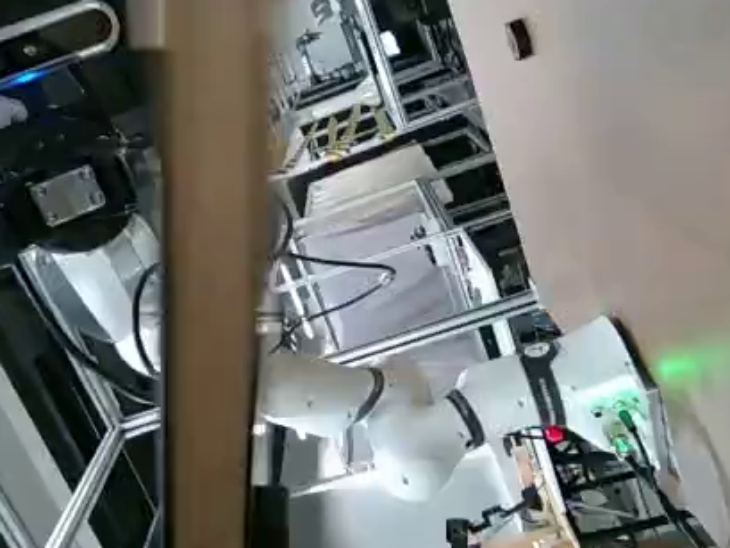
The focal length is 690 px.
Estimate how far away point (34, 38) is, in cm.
32.8
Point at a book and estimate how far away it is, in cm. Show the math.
Position in the image: (215, 197)
Endpoints: (166, 267), (263, 267)
Apparent span = 263 - 166 = 97 px
Physical span ≈ 1.3 cm
Depth = focal length · physical span / apparent span = 690 · 1.3 / 97 = 9.2 cm
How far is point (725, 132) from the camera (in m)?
0.522
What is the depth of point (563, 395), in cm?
97.2
